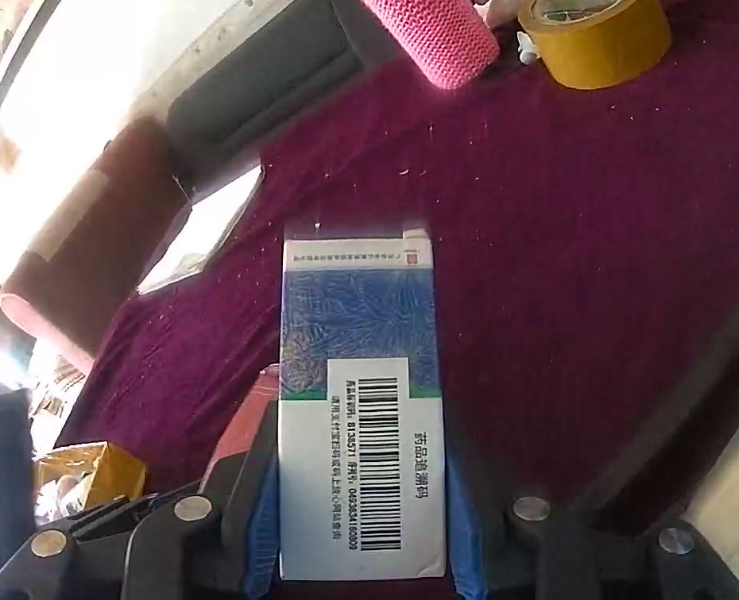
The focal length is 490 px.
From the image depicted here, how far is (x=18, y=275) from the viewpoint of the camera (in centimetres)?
118.8

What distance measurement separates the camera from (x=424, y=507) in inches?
3.89

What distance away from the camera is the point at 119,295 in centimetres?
145.6

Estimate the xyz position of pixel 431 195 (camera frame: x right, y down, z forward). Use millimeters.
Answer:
(42, -71, 327)

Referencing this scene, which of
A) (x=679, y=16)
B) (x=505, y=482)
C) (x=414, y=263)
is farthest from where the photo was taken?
(x=679, y=16)

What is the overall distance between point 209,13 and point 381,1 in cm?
145.6

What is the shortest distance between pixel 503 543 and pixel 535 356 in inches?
5.27

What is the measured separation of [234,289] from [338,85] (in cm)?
108.6

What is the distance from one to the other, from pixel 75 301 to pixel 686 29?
5.143 feet

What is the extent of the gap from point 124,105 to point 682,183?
208.3 centimetres

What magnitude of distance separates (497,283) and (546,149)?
102 millimetres

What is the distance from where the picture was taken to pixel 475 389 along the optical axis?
21.0 cm

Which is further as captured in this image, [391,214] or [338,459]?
[391,214]

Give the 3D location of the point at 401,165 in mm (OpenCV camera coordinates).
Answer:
(26, -107, 379)

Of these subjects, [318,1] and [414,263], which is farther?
[318,1]

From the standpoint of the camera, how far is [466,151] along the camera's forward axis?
33.1 cm

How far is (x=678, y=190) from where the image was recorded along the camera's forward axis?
0.639ft

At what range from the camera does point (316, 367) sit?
10.9 cm

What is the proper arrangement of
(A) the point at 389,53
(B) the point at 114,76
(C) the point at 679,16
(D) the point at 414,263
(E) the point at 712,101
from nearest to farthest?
(D) the point at 414,263 < (E) the point at 712,101 < (C) the point at 679,16 < (A) the point at 389,53 < (B) the point at 114,76

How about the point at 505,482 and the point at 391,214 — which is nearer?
the point at 505,482

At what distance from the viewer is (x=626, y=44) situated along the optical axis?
0.810ft

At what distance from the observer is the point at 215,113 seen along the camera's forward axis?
1.511m

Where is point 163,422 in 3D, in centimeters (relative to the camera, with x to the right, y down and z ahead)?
(-17.2, 10.3, 37.5)
